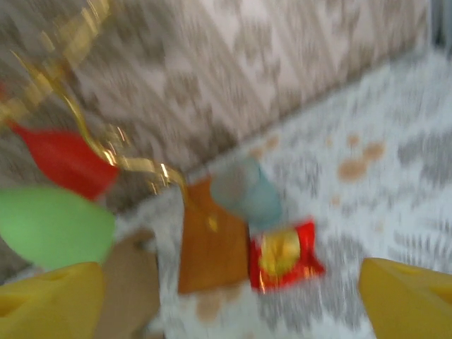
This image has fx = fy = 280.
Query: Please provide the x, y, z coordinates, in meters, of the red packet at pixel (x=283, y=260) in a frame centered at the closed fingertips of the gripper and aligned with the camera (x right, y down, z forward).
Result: 0.069, 0.080, 0.254
